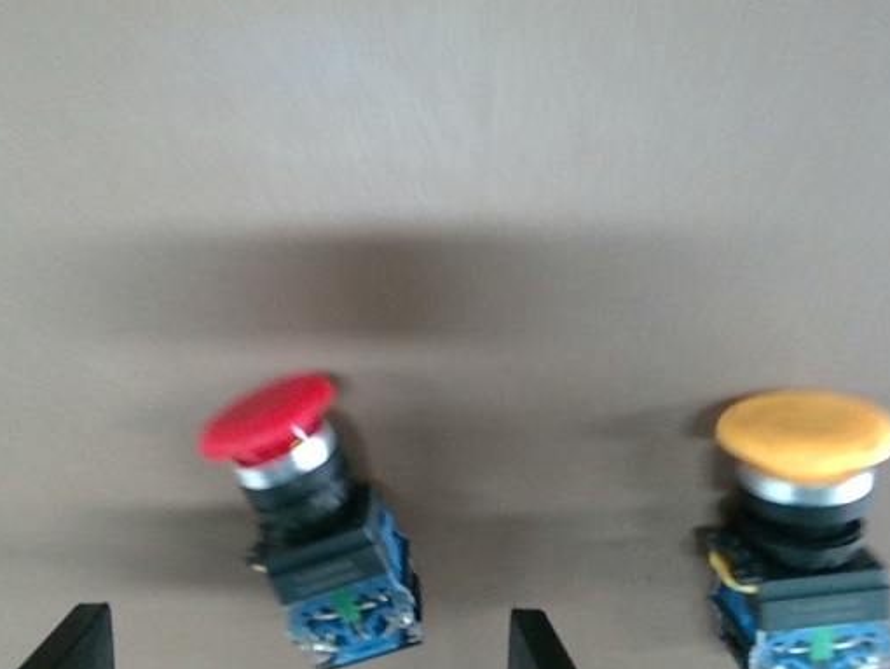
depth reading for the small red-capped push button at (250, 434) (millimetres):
171
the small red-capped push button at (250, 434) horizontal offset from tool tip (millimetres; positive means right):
-17
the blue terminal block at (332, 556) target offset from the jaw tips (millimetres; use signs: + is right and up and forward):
(3, 11, 18)
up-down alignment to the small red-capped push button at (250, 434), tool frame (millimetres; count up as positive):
45
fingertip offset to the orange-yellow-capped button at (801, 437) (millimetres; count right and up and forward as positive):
(120, 45, 7)
